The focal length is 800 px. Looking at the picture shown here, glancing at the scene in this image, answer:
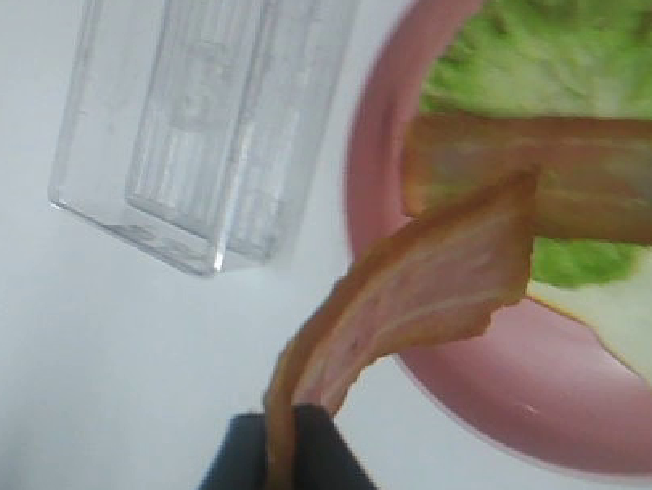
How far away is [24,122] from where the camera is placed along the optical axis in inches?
21.74

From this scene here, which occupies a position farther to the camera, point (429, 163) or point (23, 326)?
point (23, 326)

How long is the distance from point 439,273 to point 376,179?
195 mm

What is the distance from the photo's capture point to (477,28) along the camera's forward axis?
0.328 m

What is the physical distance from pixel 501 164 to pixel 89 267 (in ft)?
0.966

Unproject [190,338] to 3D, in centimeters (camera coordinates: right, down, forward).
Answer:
(-7.7, 5.3, 45.1)

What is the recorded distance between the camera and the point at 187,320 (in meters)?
0.453

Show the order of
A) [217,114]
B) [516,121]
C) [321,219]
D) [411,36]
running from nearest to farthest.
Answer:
1. [516,121]
2. [411,36]
3. [321,219]
4. [217,114]

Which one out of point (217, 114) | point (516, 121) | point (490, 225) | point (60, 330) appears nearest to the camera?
point (490, 225)

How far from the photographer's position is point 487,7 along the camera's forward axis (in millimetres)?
325

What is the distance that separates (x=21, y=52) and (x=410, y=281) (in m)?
0.479

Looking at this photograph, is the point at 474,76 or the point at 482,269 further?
the point at 474,76

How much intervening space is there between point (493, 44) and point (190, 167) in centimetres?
19.7

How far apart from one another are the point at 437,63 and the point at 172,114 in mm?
186

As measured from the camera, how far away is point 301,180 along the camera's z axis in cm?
40.9

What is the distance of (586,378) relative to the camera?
12.50 inches

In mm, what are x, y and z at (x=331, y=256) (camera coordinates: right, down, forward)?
(3, 6, 396)

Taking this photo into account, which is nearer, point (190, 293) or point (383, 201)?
point (383, 201)

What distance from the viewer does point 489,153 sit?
1.038ft

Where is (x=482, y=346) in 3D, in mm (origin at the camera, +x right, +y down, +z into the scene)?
(65, 42, 341)

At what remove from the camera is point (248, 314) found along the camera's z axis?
427 mm

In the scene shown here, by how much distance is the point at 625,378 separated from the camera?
309 millimetres

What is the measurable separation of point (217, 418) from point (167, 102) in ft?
0.607
